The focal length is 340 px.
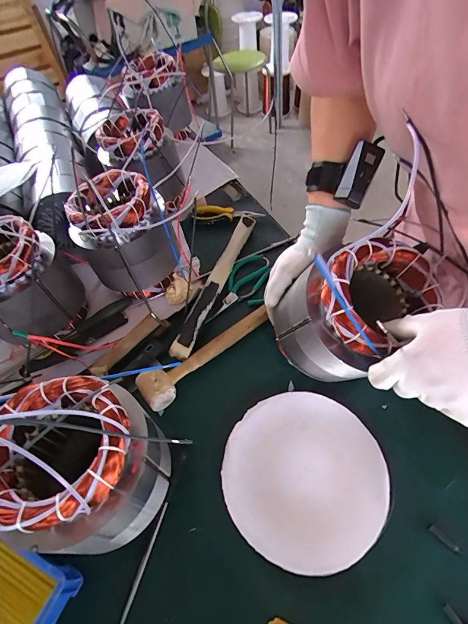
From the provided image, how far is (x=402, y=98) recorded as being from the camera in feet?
0.831

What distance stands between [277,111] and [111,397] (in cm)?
249.5

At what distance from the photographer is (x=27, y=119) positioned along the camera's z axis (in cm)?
92.9

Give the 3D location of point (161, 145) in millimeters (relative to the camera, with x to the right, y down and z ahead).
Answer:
(-145, -333, 674)

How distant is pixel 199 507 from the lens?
41.5 centimetres

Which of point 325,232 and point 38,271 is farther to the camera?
point 38,271

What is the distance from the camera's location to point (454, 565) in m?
0.360

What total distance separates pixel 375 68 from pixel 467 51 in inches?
3.91

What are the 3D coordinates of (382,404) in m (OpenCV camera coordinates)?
(0.208, 0.130, 0.472)

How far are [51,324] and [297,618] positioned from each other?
20.03 inches

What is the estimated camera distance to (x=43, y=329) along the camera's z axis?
53.7 cm

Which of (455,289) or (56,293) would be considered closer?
(455,289)

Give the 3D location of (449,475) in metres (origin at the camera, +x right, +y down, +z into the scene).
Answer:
(0.267, 0.202, 0.416)

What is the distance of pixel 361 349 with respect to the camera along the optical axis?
14.14 inches

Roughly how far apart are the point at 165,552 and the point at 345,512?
213 mm

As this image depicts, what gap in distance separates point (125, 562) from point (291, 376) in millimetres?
309

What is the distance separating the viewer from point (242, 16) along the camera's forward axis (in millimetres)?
2248

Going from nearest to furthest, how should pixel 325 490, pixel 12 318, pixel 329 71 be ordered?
pixel 329 71, pixel 325 490, pixel 12 318

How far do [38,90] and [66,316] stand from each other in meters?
0.848

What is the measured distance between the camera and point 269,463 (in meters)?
0.424

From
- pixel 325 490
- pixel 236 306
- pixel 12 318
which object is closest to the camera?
pixel 325 490

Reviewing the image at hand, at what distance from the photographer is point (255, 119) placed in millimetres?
2555

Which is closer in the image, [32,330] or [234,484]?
[234,484]
